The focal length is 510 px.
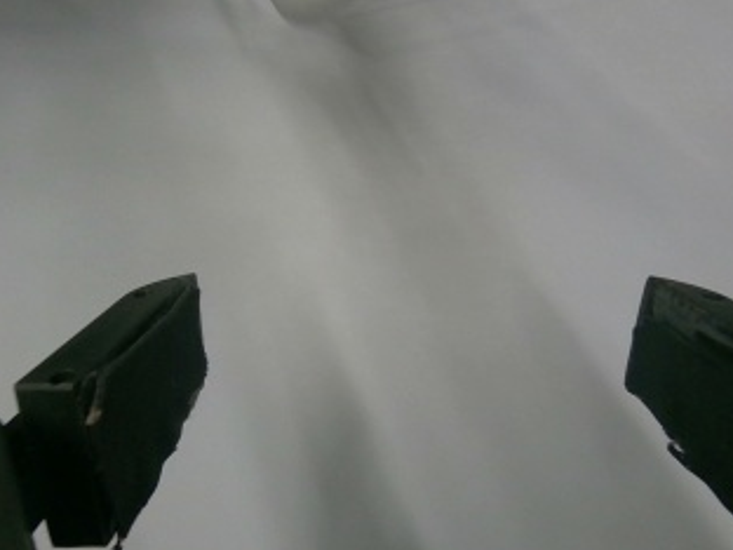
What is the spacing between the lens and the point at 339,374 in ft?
0.618

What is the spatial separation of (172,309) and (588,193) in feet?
0.690

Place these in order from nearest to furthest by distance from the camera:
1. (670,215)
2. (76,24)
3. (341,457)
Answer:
(341,457)
(670,215)
(76,24)

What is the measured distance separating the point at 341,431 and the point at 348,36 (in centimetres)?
23.7

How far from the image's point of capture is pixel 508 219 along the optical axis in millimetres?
229

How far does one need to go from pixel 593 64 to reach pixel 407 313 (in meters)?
0.198

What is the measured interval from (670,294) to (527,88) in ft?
0.742

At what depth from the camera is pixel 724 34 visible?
12.17 inches

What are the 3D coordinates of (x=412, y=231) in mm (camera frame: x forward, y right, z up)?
(225, 20, 19)

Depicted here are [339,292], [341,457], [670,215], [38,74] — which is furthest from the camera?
[38,74]

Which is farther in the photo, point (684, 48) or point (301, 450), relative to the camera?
point (684, 48)

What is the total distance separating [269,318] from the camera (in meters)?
0.202

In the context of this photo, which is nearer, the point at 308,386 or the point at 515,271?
the point at 308,386

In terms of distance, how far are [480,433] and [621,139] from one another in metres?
0.172

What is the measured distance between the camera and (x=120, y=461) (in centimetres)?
6.7

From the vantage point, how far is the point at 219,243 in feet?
0.729

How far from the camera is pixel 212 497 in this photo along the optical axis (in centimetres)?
16.5

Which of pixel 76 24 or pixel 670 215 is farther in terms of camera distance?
pixel 76 24

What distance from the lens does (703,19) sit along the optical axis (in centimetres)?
31.7

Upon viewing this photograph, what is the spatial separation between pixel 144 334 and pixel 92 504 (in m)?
0.023

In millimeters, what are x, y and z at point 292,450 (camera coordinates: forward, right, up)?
(174, -25, -60)

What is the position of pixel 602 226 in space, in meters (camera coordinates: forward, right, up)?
(0.226, 0.105, 0.021)

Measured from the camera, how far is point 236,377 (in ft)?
0.617
